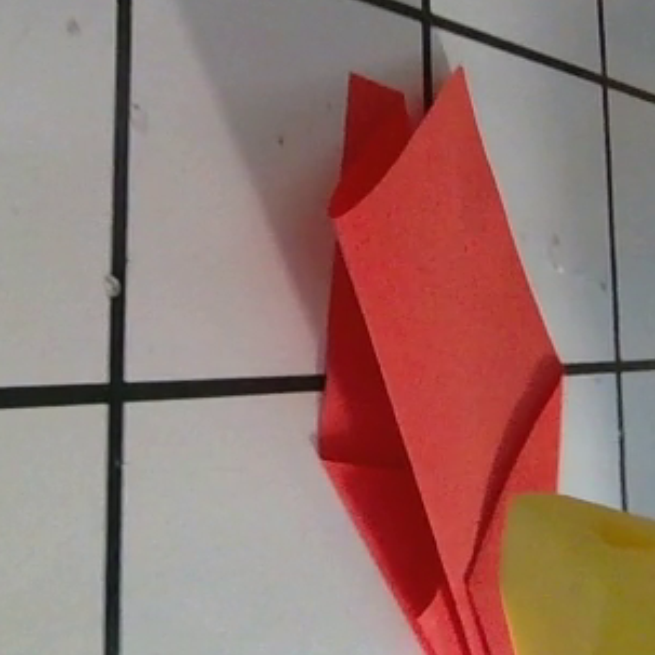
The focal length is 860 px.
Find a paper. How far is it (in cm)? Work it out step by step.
Position in the image: (442, 368)
Edge pixels: (427, 653), (458, 74)
Span in the image = √((458 - 427)² + (653 - 74)²) = 580 px
Actual span ≈ 15.2 cm
Depth = focal length × actual span / span in the image = 860 × 15.2 / 580 = 22.5 cm
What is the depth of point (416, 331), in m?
0.216
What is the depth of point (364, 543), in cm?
20.8
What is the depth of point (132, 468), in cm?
17.0
